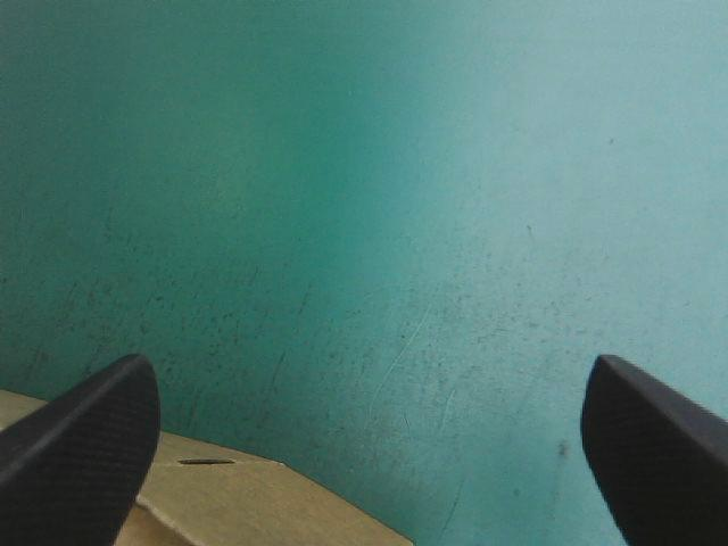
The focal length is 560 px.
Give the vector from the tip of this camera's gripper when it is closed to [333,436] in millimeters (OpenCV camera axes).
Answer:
(-21, 94, 253)

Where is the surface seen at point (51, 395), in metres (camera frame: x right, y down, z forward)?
(-0.238, 0.114, 0.433)

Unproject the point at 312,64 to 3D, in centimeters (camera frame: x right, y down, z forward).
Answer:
(-4.5, -16.0, 49.4)

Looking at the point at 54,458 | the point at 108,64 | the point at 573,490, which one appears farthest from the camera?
the point at 108,64

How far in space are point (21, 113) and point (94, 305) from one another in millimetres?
232

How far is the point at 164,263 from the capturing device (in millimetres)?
453

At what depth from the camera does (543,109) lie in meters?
0.429

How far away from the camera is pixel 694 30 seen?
42.6 cm

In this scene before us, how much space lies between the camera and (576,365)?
358mm

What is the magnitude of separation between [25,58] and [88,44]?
71 millimetres

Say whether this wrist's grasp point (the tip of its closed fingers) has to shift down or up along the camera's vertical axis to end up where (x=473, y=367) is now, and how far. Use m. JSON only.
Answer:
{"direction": "down", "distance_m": 0.048}

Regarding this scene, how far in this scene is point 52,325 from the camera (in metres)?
0.455

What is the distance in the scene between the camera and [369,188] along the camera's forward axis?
0.437 m

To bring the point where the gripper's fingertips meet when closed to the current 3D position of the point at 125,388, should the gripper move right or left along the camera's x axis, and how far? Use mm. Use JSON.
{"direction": "left", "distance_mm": 46}

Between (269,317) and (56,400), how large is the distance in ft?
1.051

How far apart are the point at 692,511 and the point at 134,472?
3.87 inches

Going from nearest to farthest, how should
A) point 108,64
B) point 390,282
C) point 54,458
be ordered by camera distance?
point 54,458 → point 390,282 → point 108,64

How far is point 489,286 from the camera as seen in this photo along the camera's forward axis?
0.389 metres

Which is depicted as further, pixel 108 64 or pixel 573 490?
pixel 108 64

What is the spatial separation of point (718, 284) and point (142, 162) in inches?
17.70

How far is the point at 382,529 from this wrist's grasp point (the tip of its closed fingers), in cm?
25.1

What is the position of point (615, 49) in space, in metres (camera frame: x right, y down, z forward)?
(0.193, -0.151, 0.434)

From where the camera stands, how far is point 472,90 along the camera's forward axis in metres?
0.448

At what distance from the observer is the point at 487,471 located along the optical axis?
1.139 feet

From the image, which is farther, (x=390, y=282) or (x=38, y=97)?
(x=38, y=97)

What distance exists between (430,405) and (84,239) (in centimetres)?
32.0

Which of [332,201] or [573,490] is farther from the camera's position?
[332,201]
